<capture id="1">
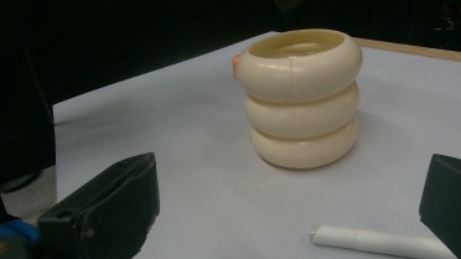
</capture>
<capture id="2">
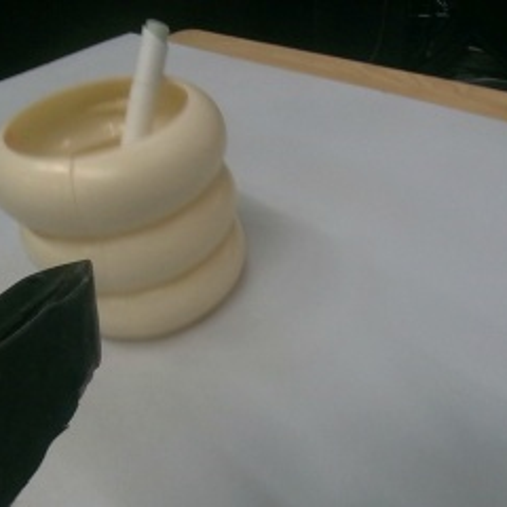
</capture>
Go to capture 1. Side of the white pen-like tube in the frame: right.
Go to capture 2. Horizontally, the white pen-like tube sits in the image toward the left.
